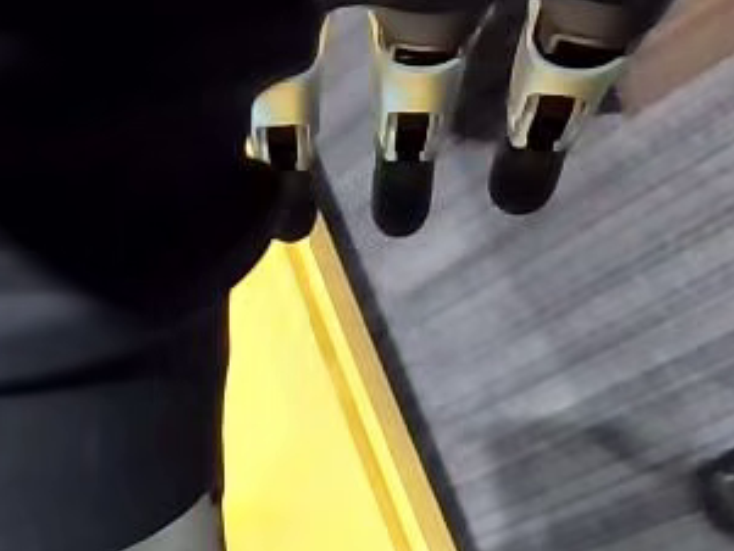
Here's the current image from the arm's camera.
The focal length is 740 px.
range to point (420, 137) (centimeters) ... 17
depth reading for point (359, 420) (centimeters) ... 48
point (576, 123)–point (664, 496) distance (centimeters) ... 50
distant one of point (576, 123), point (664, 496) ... point (664, 496)
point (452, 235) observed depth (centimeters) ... 71
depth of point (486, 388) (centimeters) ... 66
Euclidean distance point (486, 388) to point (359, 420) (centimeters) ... 21
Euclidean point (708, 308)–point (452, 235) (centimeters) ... 22
